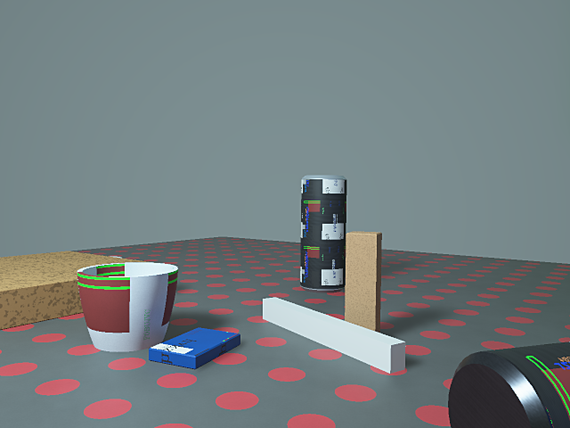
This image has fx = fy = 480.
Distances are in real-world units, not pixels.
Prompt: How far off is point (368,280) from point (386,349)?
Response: roughly 0.07 meters

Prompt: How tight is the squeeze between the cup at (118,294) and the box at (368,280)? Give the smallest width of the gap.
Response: roughly 0.13 meters

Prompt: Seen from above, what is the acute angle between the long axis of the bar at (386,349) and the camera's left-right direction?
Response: roughly 57°

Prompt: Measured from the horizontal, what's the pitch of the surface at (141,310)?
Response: roughly 79°

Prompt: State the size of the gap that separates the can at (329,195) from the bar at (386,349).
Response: roughly 0.12 meters

